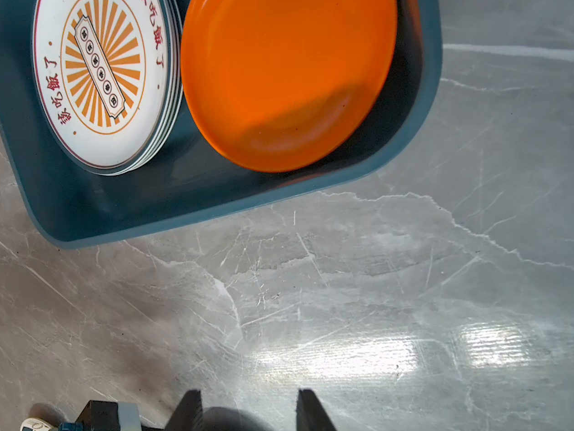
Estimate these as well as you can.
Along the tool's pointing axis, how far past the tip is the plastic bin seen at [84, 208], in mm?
248 millimetres
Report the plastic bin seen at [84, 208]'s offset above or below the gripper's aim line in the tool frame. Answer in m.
0.042 metres down
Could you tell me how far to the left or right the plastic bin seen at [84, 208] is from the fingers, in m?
0.174 metres to the left
